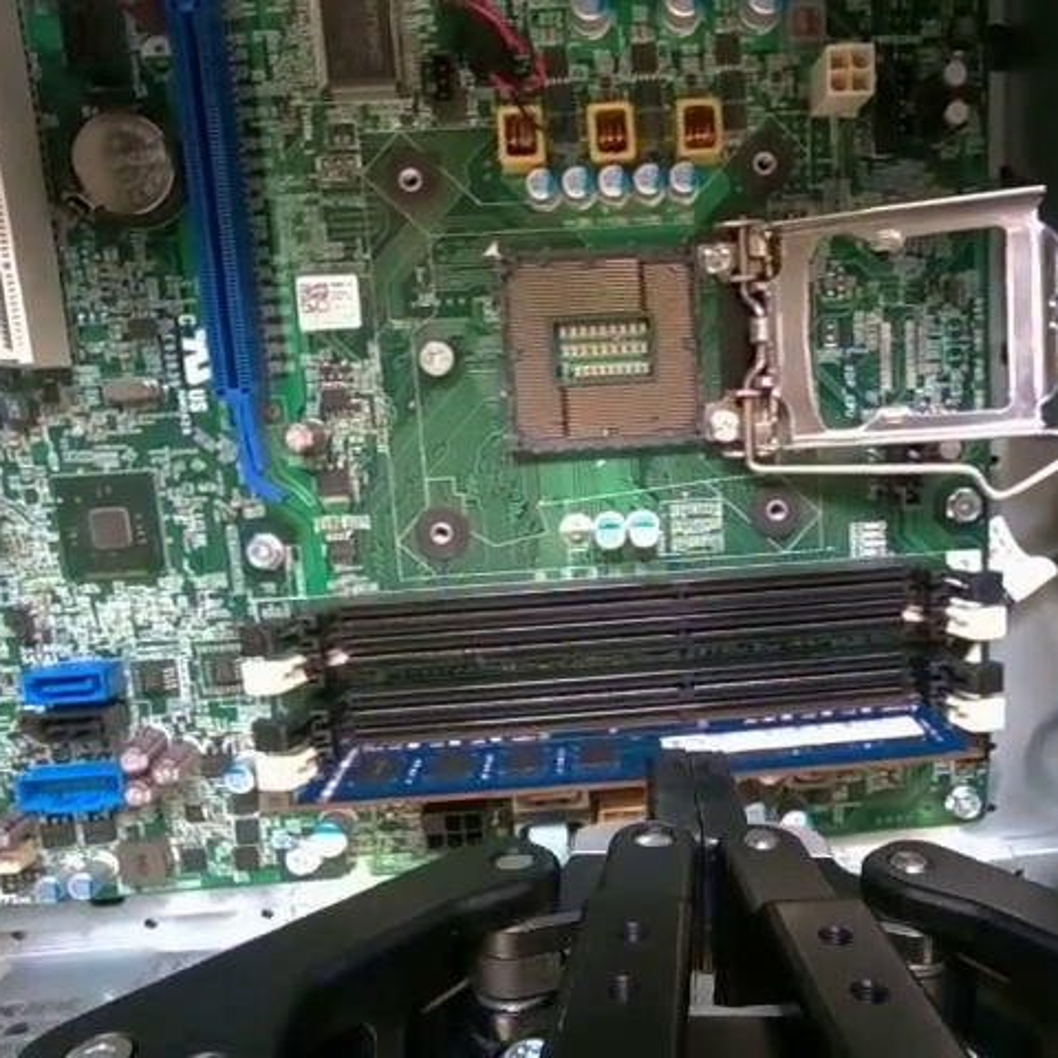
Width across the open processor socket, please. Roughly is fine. 4 cm.
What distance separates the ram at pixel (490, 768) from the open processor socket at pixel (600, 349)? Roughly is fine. 9 cm.
